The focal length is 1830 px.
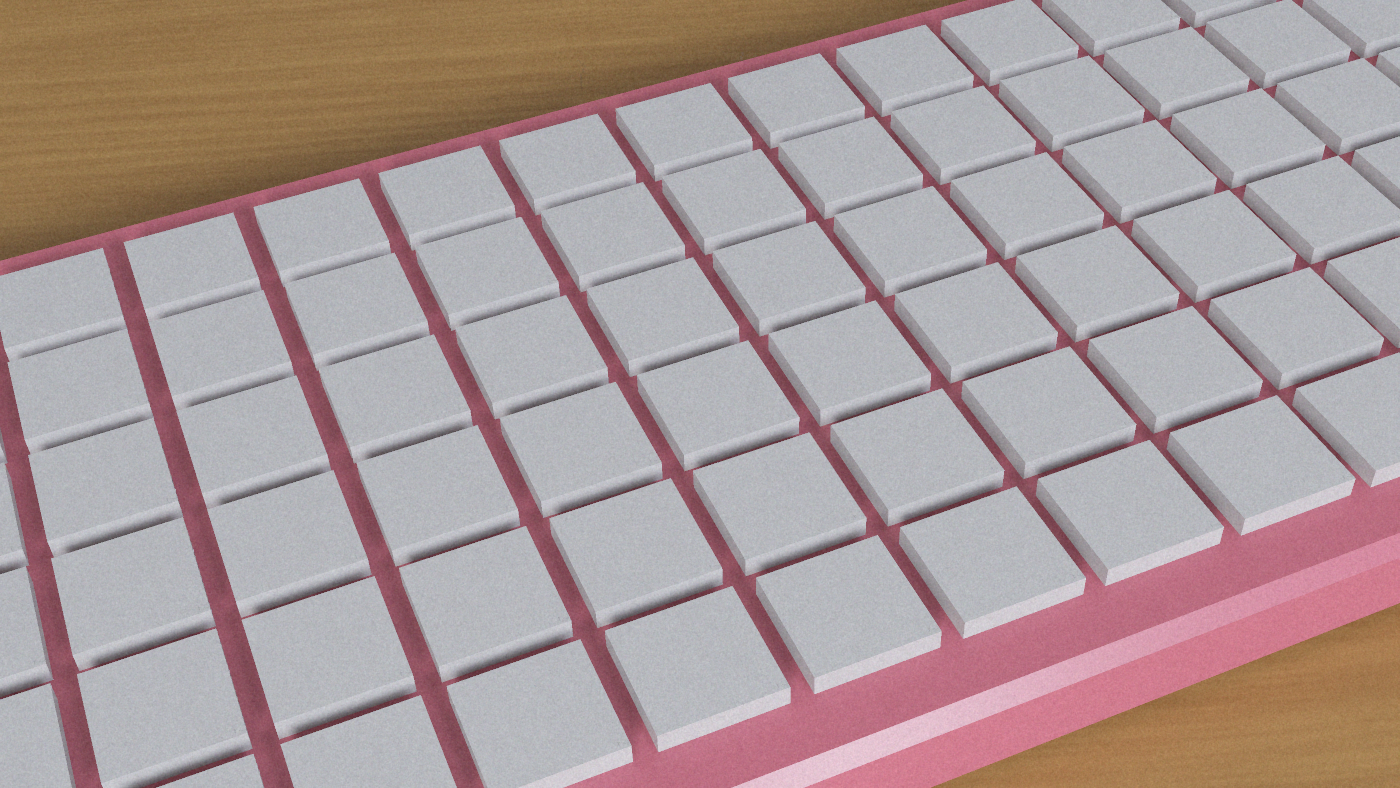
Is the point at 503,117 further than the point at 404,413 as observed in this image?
Yes

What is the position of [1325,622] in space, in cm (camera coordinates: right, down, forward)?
(7.6, 2.8, 22.4)

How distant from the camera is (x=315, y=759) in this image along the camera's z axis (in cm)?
19.9

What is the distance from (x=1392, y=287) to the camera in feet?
0.81

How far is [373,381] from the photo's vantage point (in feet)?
0.79

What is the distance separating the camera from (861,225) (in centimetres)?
26.1

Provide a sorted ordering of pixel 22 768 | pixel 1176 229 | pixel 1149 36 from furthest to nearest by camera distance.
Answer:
pixel 1149 36 → pixel 1176 229 → pixel 22 768

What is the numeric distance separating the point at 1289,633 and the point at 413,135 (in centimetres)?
16.5

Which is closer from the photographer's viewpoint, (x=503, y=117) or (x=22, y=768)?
(x=22, y=768)

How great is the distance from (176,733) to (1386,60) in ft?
0.68

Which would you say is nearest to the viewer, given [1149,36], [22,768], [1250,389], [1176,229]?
[22,768]

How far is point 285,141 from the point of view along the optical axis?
30.9cm

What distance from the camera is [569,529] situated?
0.22m

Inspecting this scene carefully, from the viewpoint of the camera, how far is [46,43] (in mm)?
333

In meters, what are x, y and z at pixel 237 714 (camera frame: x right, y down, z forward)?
(-0.051, 0.036, 0.203)

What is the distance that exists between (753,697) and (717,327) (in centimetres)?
6.1

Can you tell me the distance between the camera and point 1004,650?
21.0 cm

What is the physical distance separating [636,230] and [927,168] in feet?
0.15

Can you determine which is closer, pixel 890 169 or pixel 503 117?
pixel 890 169

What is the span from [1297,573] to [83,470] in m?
0.15

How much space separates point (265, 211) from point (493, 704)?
0.10 meters

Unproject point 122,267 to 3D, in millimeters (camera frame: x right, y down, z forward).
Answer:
(-83, -18, 265)

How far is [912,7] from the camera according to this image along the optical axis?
1.090ft
